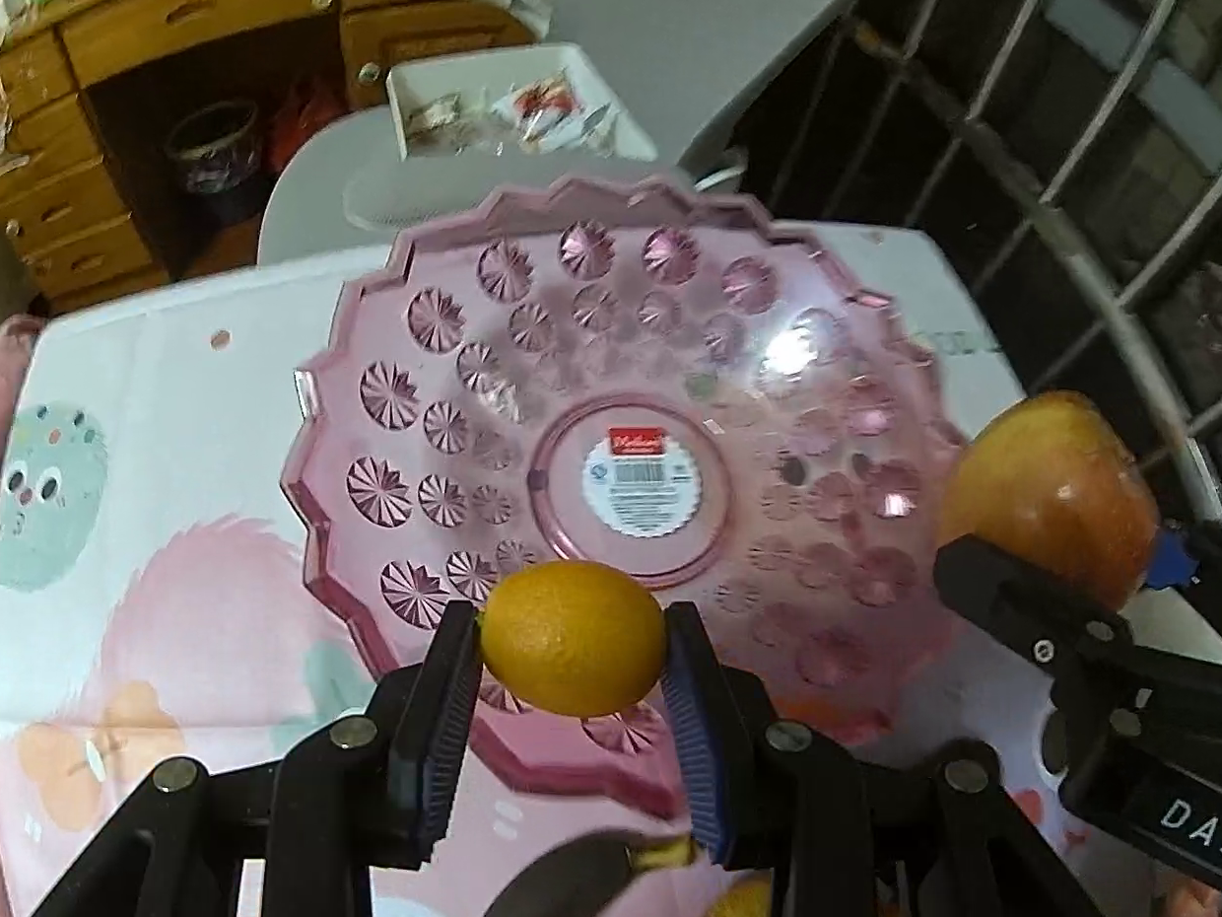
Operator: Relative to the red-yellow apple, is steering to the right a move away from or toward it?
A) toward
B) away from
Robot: A
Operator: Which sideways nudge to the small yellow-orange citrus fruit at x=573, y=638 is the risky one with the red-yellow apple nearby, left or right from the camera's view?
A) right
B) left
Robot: A
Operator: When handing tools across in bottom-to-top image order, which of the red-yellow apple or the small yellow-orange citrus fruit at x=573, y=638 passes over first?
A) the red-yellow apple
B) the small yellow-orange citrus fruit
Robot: B
